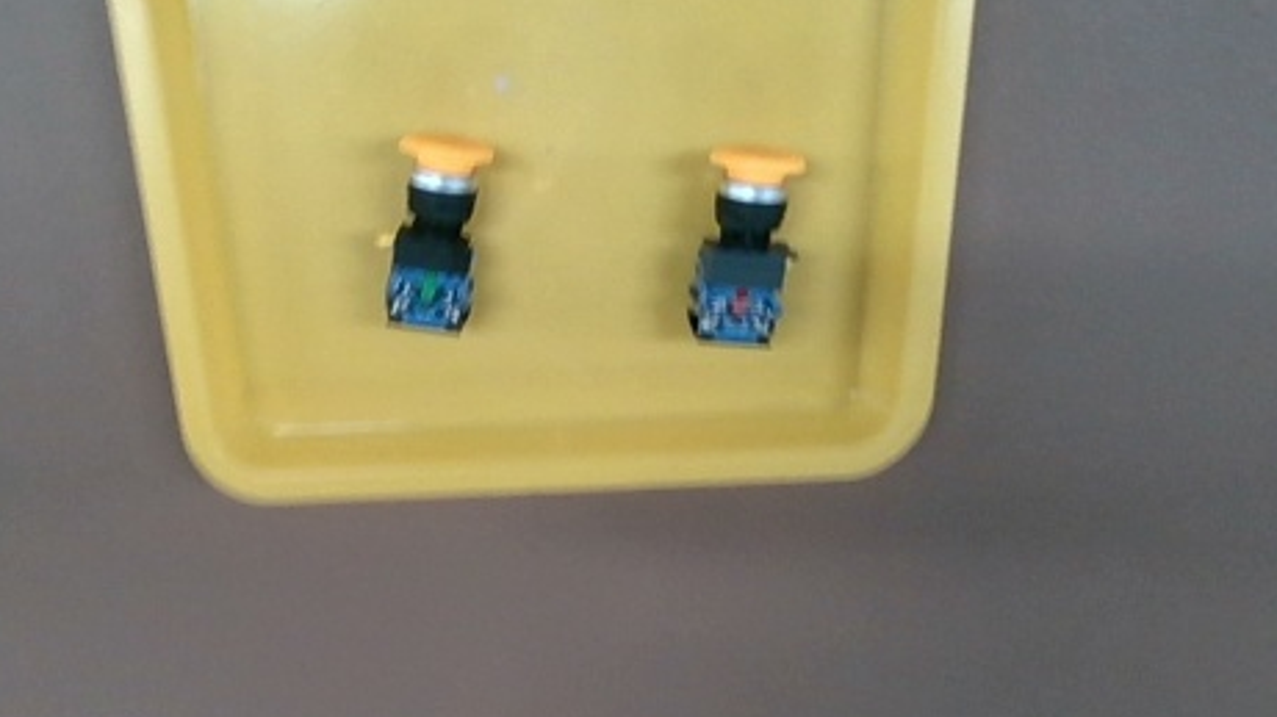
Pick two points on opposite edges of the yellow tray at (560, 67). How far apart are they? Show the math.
Real size: about 33.2 cm
Edges: (139, 174), (957, 174)
Size in pixels = 957 - 139 = 818 px
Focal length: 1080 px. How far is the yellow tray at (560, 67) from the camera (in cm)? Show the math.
Depth = focal length * real size / size in pixels = 1080 * 33.2 / 818 = 43.8 cm
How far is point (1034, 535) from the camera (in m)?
0.51
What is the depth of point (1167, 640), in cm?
53.3
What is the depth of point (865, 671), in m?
0.55
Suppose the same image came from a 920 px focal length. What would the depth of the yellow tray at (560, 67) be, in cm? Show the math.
Depth = focal length * real size / size in pixels = 920 * 33.2 / 818 = 37.3 cm
